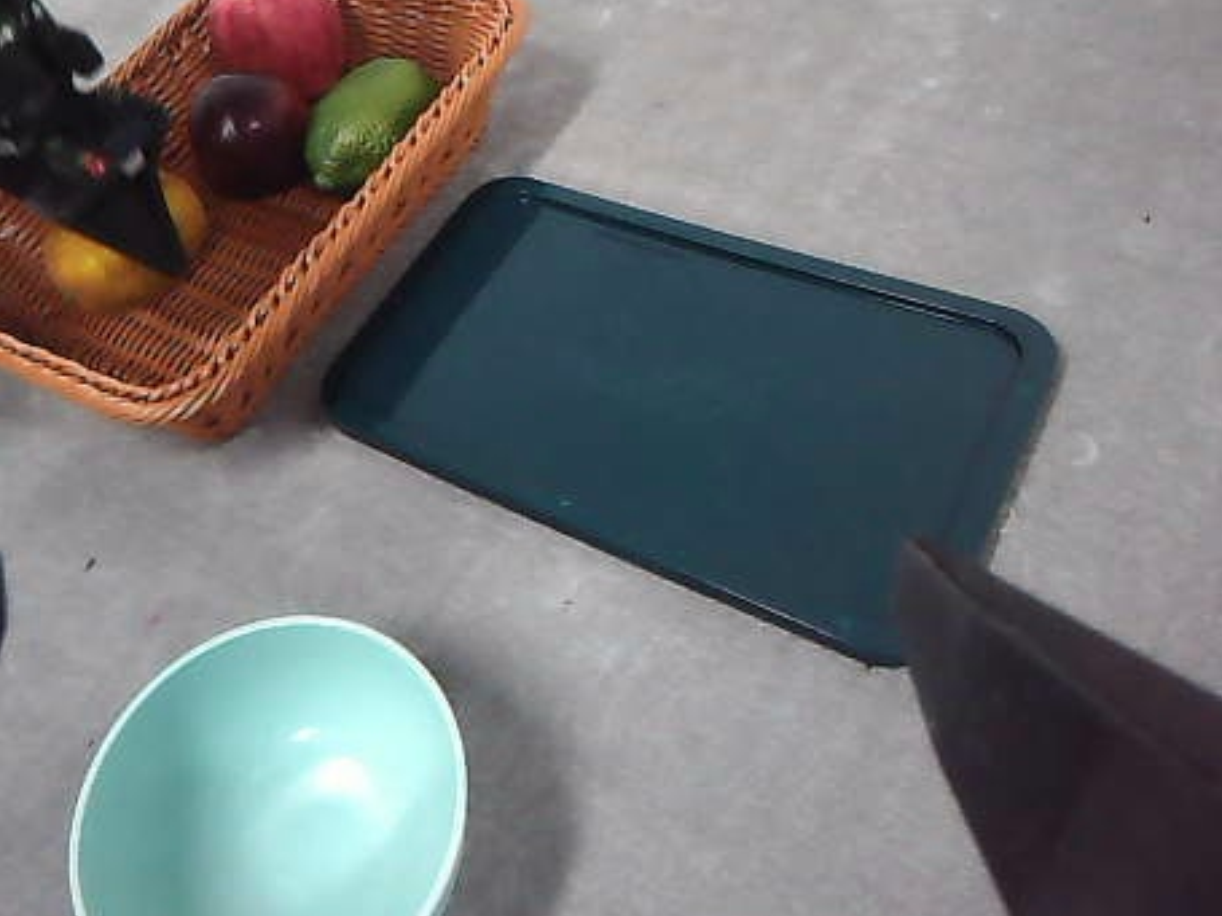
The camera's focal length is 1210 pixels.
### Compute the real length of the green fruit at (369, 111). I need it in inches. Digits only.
2.8

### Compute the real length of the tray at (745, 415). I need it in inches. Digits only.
10.5

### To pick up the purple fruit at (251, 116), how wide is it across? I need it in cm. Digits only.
5.4

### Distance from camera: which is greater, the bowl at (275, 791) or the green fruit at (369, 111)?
green fruit

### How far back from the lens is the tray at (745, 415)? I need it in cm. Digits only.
47.5

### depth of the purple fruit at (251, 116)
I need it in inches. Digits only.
22.6

